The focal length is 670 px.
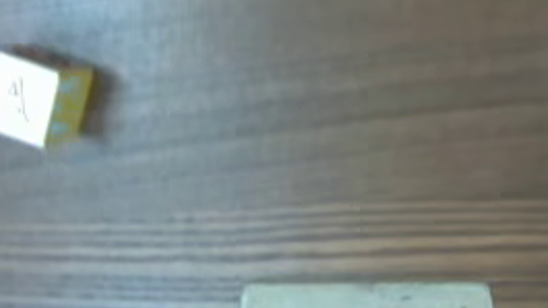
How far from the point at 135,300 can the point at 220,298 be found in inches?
1.50

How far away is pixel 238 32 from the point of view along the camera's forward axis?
27.8cm

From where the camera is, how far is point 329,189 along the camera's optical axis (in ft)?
0.93

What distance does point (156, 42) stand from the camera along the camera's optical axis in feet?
0.94

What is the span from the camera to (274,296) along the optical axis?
86 millimetres

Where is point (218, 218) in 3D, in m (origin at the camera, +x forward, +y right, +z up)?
(0.295, -0.023, -0.028)

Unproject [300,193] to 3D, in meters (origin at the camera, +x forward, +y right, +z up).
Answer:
(0.286, 0.012, -0.017)

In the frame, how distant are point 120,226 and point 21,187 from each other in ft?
0.15

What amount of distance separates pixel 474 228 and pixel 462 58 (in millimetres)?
71

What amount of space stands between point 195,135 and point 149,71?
32 mm

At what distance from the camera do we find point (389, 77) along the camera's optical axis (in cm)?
27.1

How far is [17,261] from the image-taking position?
31.5 cm

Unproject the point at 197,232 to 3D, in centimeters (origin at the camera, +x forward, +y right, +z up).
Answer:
(29.7, -3.2, -3.4)

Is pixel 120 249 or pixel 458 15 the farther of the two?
pixel 120 249

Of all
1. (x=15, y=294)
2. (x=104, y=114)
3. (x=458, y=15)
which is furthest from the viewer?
(x=15, y=294)

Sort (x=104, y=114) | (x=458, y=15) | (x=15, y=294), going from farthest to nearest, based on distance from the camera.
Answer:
(x=15, y=294)
(x=104, y=114)
(x=458, y=15)

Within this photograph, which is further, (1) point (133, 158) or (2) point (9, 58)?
(1) point (133, 158)

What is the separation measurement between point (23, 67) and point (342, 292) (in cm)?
21.2

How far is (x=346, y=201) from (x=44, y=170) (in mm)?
131

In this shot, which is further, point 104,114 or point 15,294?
point 15,294

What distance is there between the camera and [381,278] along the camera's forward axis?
0.29 meters

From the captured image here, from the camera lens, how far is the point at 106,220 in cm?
30.4

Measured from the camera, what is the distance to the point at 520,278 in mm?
275
